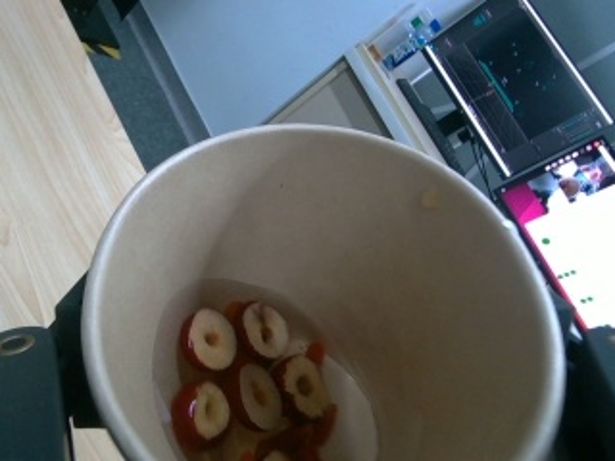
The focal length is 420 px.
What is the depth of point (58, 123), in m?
0.435
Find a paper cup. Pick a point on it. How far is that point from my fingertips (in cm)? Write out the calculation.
Where the fingertips would meet: pixel (289, 254), depth ≈ 11.2 cm
Paper cup: pixel (389, 231), depth ≈ 9.6 cm
Ahead = object depth - fingertip depth = 9.6 - 11.2 = -1.6 cm
Right of the fingertips ≈ 2.2 cm
Down from the fingertips ≈ -0.6 cm
Total distance = √(ahead² + right² + down²) = √((-1.6)² + 2.2² + (-0.6)²) = 2.8 cm
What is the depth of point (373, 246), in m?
0.100
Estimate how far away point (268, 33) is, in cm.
149.6
